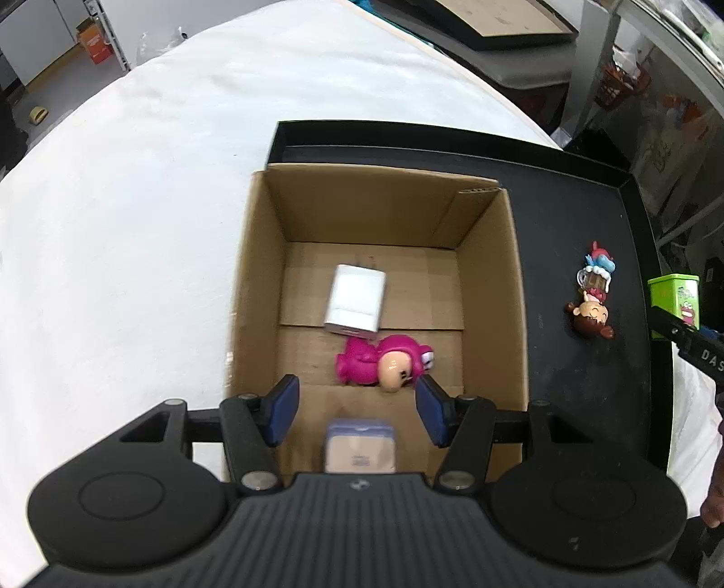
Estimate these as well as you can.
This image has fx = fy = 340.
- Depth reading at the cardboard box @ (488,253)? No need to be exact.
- Depth: 21 cm.
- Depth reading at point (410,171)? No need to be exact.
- Depth: 19 cm.
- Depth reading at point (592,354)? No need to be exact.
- Depth: 26 cm.
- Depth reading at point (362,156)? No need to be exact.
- Depth: 31 cm.
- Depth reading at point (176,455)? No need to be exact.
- Depth: 6 cm.
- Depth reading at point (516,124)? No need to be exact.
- Depth: 33 cm.
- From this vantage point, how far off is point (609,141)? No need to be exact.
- 60 cm or so.
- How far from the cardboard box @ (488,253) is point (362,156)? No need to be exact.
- Roughly 17 cm in a straight line.
